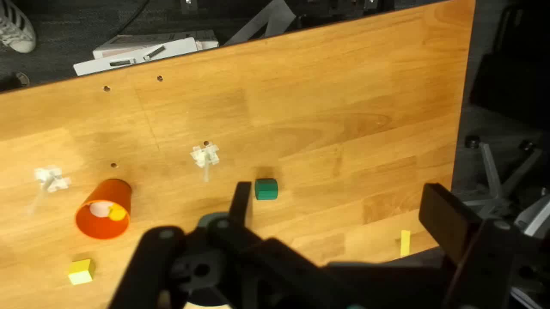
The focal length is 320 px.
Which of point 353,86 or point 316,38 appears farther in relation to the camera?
point 353,86

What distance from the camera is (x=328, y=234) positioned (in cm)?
71.7

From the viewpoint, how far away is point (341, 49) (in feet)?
1.754

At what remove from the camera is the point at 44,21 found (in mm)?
1039

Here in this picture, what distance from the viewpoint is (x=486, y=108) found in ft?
4.775

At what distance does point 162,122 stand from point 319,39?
0.295m

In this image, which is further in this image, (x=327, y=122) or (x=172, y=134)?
(x=327, y=122)

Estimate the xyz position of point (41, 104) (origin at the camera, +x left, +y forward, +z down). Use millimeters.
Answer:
(353, 473, -78)

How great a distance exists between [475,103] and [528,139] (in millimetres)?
490

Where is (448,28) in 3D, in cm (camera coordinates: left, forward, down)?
(-30.5, 56.0, -22.7)

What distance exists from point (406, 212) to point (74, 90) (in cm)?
70.1

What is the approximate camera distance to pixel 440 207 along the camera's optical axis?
142 mm

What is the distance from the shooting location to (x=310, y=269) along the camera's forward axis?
0.085m

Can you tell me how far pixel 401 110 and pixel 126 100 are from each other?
0.495m

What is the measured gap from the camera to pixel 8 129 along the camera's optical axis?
1.571 ft

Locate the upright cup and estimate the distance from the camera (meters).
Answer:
(114,193), 0.502 meters

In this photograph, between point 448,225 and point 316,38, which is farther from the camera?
point 316,38

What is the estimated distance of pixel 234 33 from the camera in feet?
3.826
